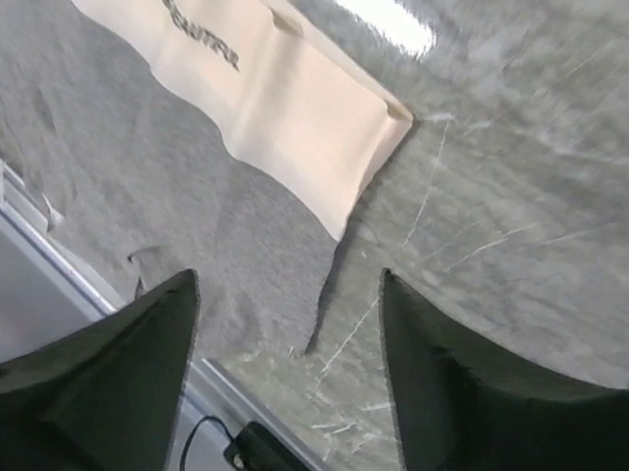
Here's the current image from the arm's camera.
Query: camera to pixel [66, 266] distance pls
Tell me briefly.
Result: About 45.2cm from the camera.
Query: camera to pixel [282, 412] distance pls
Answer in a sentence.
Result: It's about 37.5cm away.
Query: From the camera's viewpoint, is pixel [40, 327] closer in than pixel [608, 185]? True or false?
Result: False
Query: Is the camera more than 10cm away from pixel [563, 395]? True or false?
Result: False
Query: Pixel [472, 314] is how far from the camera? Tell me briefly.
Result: Close to 24.9cm.
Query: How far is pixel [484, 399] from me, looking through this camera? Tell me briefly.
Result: 6.5cm, roughly.
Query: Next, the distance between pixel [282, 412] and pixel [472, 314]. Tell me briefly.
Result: Looks like 18.5cm.
